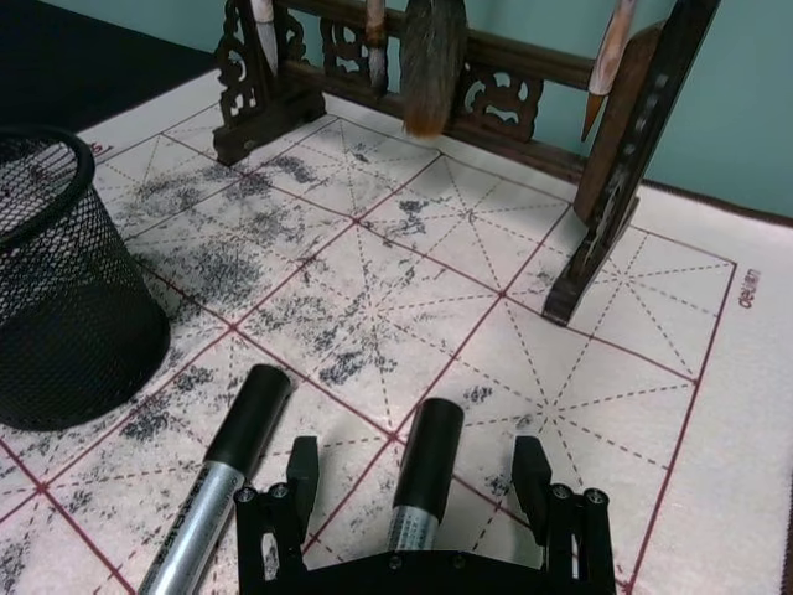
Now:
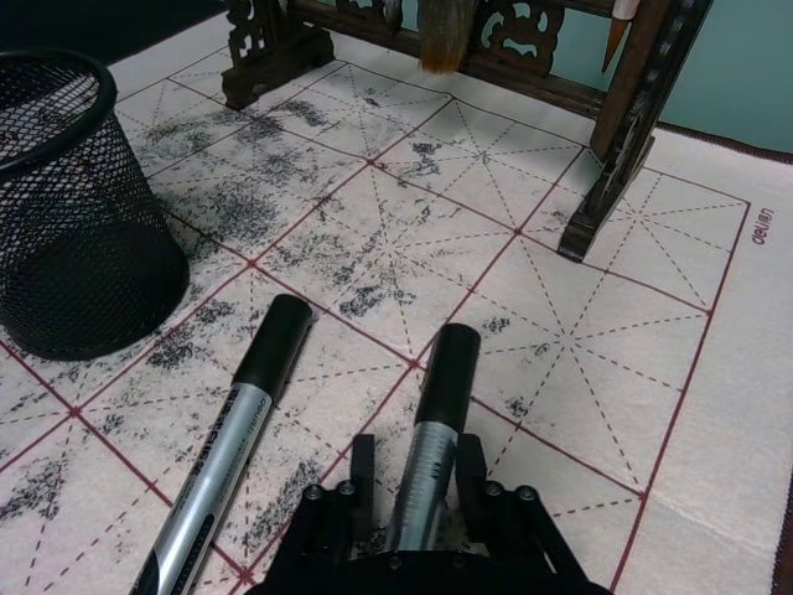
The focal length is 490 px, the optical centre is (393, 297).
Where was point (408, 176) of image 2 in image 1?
[393, 235]
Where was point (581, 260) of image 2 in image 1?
[566, 325]
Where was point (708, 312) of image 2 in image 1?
[694, 382]
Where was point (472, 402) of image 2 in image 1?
[452, 480]
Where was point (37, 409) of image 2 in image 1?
[4, 485]
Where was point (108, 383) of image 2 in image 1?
[79, 456]
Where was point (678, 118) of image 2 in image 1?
[663, 176]
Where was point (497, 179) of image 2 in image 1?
[482, 238]
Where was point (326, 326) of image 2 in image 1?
[305, 395]
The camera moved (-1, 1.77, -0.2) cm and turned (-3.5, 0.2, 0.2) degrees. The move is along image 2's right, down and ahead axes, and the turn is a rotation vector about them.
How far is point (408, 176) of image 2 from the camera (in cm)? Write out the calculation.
In image 1: (393, 235)
Lens distortion: small
Without the rotation = (393, 235) rotated by (3.5, -0.2, -0.2) degrees = (391, 204)
Disparity in y = 204 − 176 = 28 px
Pixels from centre = 204 − 297 = -93 px
Depth = (focal length × move down − pixels from centre × move ahead) / disparity = (490 × 1.77 − (-93) × (-0.2)) / 28 = (867.3 − 18.6) / 28 = 848.7 / 28 = 30.3 cm
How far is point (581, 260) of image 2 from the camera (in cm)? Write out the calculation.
In image 1: (566, 325)
Lens distortion: small
Without the rotation = (566, 325) rotated by (3.5, -0.2, -0.2) degrees = (564, 294)
Disparity in y = 294 − 260 = 34 px
Pixels from centre = 294 − 297 = -3 px
Depth = (focal length × move down − pixels from centre × move ahead) / disparity = (490 × 1.77 − (-3) × (-0.2)) / 34 = (867.3 − 0.6) / 34 = 866.7 / 34 = 25.5 cm
